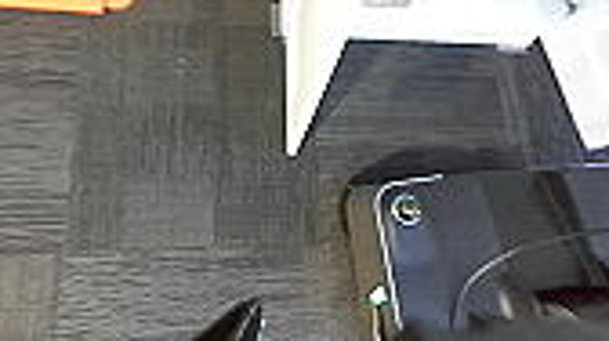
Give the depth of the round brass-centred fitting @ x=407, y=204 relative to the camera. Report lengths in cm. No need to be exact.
59 cm, roughly.
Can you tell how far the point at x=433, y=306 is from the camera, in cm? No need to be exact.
Looks like 55 cm.
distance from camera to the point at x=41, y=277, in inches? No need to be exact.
The point at x=41, y=277 sits about 28 in away.
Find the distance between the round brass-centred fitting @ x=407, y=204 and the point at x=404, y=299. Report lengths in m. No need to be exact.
Best guess: 0.16 m.
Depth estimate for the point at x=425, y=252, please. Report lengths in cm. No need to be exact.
About 57 cm.
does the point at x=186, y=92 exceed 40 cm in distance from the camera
Yes
